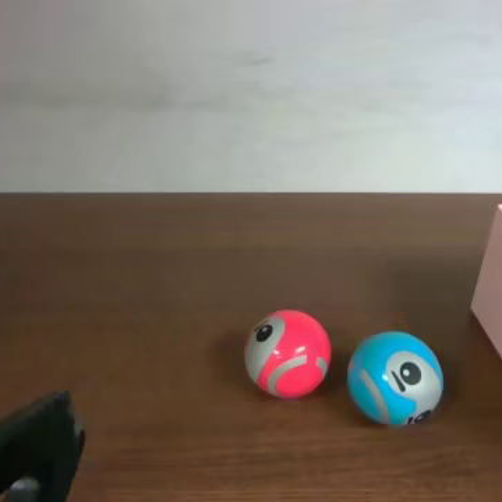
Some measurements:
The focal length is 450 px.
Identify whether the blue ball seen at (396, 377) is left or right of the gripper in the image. right
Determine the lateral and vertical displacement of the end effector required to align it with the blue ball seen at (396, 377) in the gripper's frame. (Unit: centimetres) right: 5.7 cm; down: 11.2 cm
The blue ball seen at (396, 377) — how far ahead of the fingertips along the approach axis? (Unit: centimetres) about 13.7 cm
